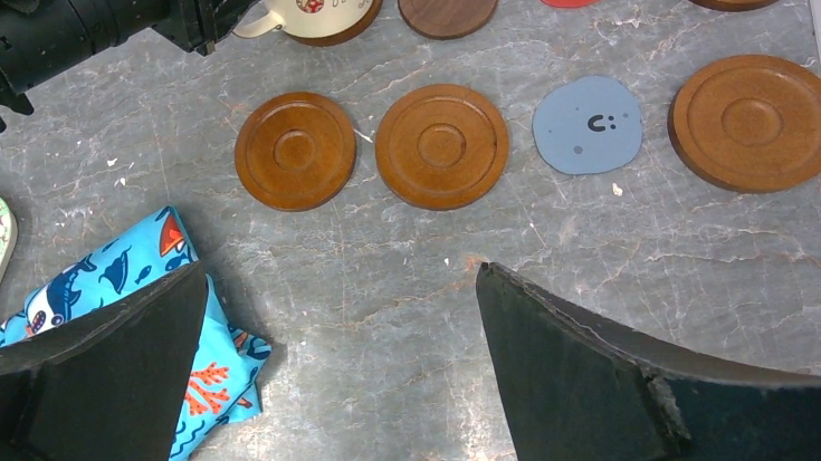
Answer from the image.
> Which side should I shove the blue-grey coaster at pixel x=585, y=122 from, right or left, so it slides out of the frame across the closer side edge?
left
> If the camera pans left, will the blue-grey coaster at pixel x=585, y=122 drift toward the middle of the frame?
no
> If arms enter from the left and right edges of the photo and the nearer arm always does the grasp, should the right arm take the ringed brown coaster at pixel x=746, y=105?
yes
